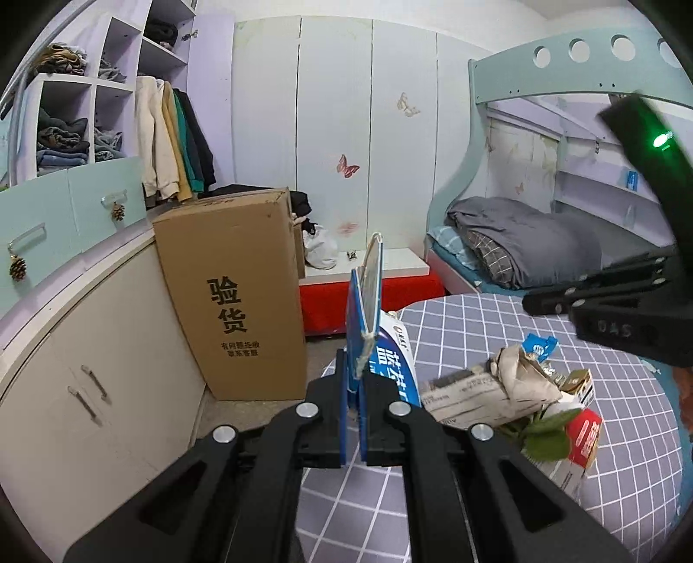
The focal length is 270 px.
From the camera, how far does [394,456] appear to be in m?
0.062

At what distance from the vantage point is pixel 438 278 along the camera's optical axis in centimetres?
134.6

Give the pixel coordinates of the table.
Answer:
[628, 462]

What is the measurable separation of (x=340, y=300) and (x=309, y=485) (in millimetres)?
1123

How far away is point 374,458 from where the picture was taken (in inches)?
2.48

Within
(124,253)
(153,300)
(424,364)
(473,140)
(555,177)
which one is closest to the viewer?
(424,364)

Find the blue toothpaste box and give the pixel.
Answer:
(368, 303)

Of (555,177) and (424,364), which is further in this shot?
(555,177)

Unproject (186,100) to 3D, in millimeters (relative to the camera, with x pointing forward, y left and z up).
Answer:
(827, 749, 872)

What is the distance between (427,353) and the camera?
0.328 m

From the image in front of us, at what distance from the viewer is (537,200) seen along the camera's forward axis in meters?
1.548

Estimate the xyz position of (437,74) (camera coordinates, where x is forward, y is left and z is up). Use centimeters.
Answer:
(111.7, -52.3, 125.4)

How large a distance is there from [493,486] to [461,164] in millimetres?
1706

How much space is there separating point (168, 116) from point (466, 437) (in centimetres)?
118.7

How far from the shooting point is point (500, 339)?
1.116ft

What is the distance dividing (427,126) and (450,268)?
2.714 ft

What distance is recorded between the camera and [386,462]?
2.49 inches

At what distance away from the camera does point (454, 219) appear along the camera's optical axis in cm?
141.1

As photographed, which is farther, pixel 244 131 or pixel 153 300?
pixel 244 131

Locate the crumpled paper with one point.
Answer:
(511, 381)
